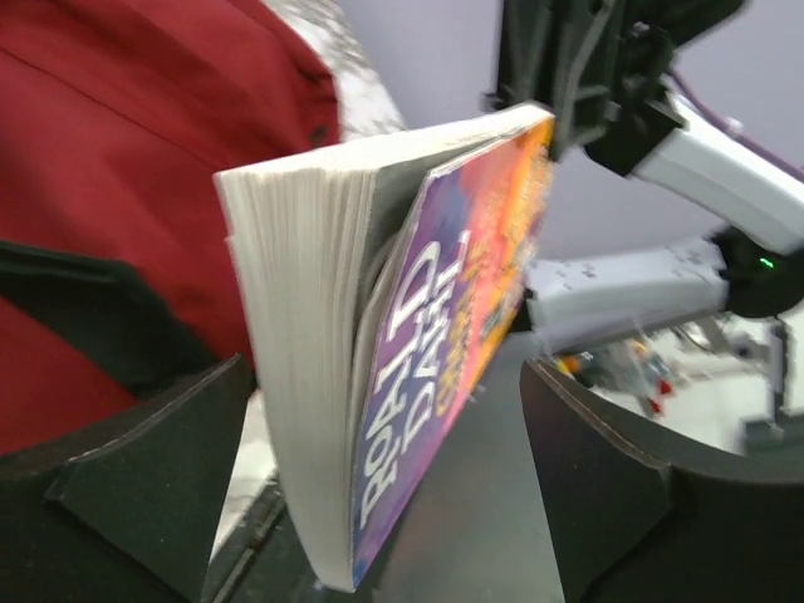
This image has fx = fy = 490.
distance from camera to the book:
0.09 m.
